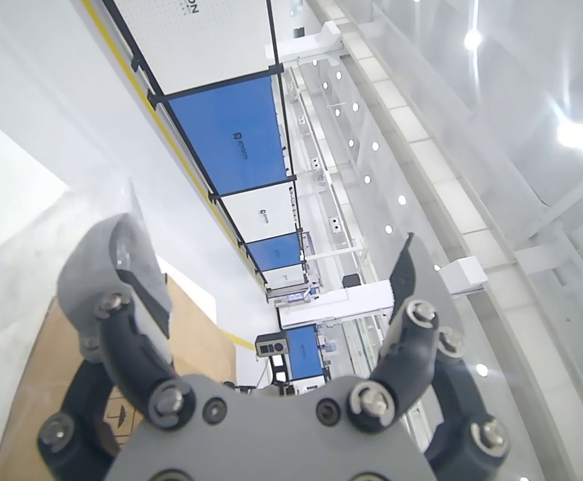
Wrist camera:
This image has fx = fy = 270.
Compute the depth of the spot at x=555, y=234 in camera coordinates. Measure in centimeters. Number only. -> 435.8
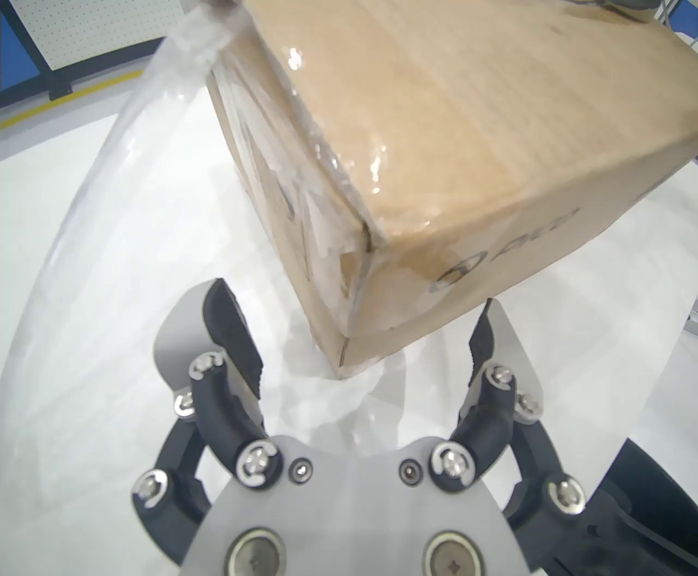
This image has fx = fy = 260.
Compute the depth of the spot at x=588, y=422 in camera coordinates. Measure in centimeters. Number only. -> 18.8
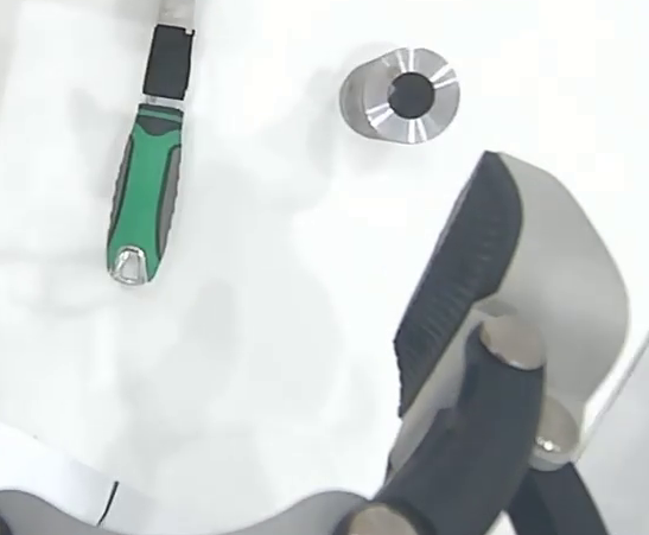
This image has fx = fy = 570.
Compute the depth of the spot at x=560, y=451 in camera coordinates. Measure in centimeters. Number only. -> 8.8
